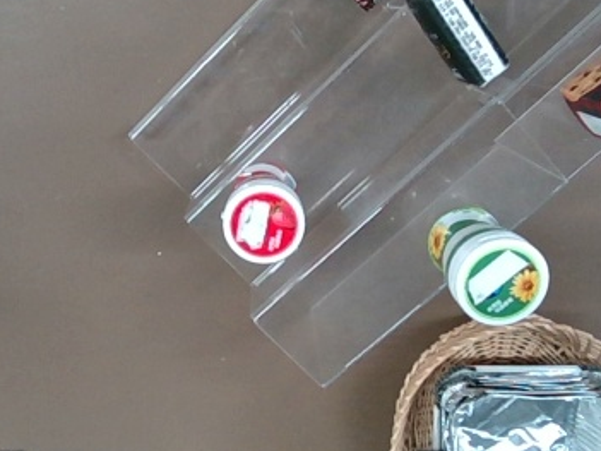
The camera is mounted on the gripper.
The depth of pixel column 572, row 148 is 48.6 centimeters.
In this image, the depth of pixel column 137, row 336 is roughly 62.2 centimeters.
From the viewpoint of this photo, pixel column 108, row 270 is 60.2 centimeters away.
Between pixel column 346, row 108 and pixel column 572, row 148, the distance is 18.2 centimeters.
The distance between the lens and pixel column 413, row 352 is 64.3 centimeters.
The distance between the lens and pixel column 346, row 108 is 57.6 centimeters.
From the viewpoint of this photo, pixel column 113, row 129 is 56.9 centimeters away.
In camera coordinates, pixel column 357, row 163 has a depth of 59.1 centimeters.
